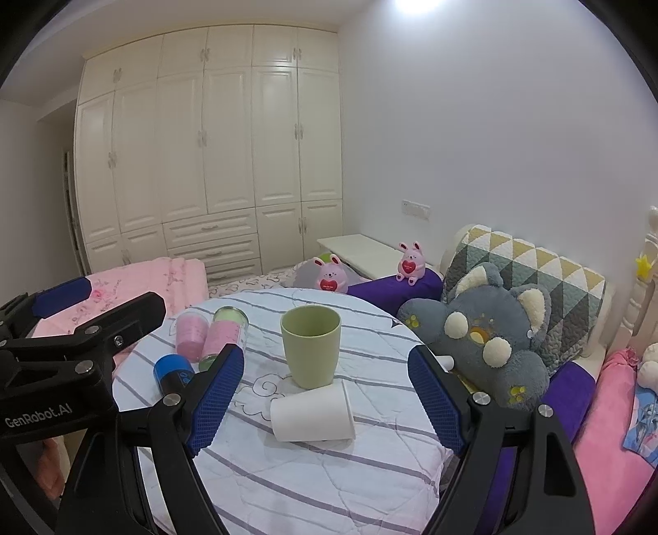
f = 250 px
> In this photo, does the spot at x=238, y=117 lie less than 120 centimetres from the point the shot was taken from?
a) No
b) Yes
a
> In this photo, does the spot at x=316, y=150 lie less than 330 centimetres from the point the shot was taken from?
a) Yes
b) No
a
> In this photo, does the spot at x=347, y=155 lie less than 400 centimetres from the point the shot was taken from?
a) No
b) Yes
b
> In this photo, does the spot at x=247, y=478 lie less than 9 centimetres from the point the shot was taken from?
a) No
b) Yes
a
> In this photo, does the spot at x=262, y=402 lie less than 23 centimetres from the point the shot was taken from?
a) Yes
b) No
b
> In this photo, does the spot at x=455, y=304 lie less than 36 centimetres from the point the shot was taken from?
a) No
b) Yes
a
